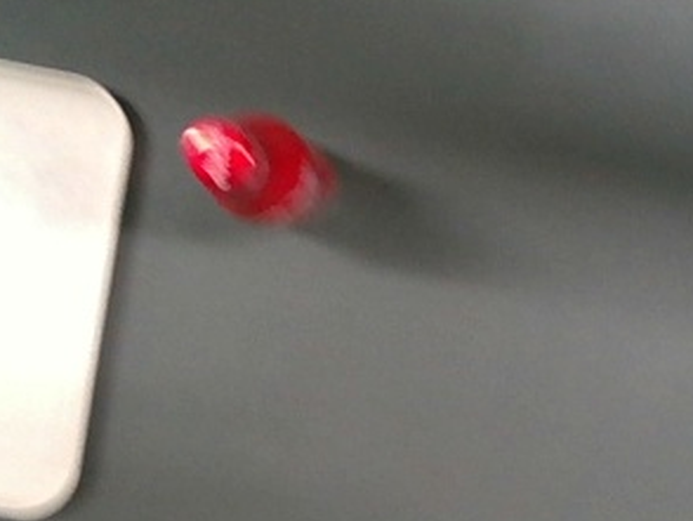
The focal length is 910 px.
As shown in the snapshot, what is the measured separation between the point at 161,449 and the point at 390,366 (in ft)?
0.492

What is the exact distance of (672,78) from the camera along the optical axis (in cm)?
54.3

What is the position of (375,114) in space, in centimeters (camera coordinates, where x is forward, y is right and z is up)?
(55.7, 1.9, 8.8)

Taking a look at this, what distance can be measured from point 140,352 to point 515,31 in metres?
0.300

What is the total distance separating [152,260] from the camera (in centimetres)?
56.9

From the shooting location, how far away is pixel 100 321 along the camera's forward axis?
1.876ft

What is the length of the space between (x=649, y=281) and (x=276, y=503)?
0.882ft

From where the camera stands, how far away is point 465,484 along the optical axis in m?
0.555

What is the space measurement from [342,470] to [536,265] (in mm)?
174

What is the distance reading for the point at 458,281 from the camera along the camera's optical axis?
1.819 ft

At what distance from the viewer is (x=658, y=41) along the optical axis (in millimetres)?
543

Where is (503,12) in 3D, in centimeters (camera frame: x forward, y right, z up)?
(55.1, 9.5, 14.9)

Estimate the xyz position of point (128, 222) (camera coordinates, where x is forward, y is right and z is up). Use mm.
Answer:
(570, -130, 22)

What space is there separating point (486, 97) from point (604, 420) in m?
0.212

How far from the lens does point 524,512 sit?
55.2 cm

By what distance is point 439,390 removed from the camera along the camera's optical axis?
55.6 centimetres

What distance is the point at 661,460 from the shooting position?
1.789 ft

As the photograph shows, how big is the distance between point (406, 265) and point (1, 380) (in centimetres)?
25.8
